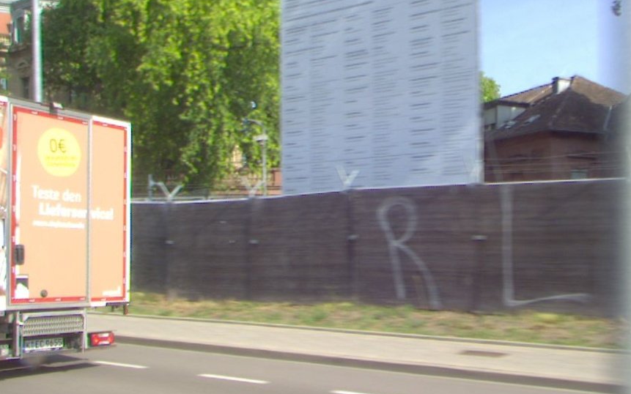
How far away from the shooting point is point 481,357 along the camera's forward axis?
8813 mm

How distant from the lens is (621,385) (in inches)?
278

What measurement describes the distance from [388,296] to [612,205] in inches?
164

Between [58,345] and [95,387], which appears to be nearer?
[95,387]

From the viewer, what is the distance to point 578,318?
34.4ft

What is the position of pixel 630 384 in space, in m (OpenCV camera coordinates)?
(3.27, 1.86, 7.07)

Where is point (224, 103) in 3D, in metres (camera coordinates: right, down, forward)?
(-3.75, -3.75, 31.40)

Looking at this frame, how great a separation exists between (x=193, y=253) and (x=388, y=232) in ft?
16.3

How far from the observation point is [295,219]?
14.0m

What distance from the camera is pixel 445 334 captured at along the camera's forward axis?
1047cm

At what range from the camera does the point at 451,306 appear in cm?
1188

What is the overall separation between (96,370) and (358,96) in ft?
28.3

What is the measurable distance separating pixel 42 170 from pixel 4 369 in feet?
8.07

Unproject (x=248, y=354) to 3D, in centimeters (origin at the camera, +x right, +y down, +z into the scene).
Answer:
(-93, 214, 1023)

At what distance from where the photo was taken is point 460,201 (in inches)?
466

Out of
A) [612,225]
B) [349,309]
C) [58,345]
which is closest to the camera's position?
[58,345]

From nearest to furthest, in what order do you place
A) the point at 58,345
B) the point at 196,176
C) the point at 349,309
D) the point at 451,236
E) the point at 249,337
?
the point at 58,345 < the point at 249,337 < the point at 451,236 < the point at 349,309 < the point at 196,176

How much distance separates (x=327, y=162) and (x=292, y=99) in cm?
175

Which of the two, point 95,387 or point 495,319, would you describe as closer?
point 95,387

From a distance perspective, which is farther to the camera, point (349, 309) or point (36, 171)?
point (349, 309)

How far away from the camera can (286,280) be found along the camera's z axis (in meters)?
14.1

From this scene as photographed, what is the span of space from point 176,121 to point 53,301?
2668 centimetres

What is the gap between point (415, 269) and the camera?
40.6ft
